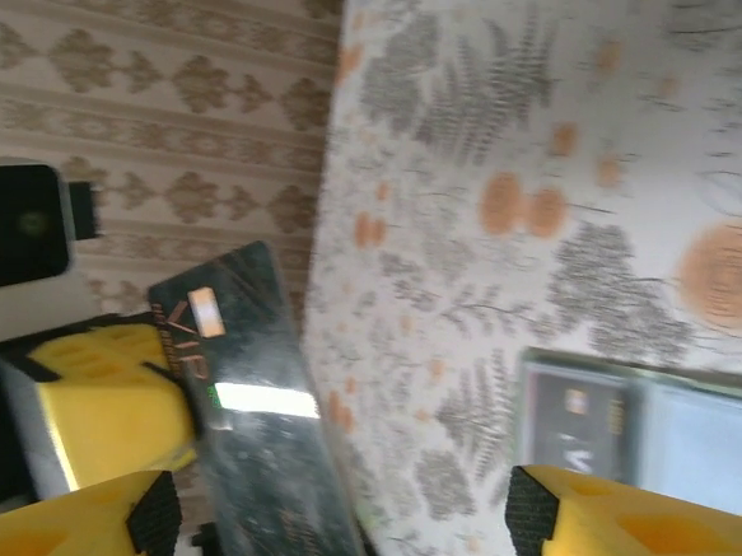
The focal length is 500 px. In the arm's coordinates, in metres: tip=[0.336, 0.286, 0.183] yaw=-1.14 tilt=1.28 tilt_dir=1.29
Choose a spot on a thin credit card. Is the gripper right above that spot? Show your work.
Thin credit card: at (288, 529)
Where the gripper would land: right of the picture
Gap right in the picture ≈ -0.026 m
Gap up in the picture ≈ -0.011 m
Picture right, in the arm's axes = (cos(yaw), sin(yaw)) = (cos(-1.14), sin(-1.14)) = (0.418, -0.909)
Picture up, in the arm's axes = (-sin(yaw), cos(yaw)) = (0.909, 0.418)
Move = gap right × picture right + gap up × picture up = -0.026 × (0.418, -0.909) + (-0.011) × (0.909, 0.418) = (-0.021, 0.019) m
New position = tip + move = (0.336, 0.286) + (-0.021, 0.019) = (0.315, 0.305) m
Distance to move = √((-0.021)² + 0.019²) = 0.028 m
Lined up (within 0.02 m)? 0.028 ≥ 0.02, so no
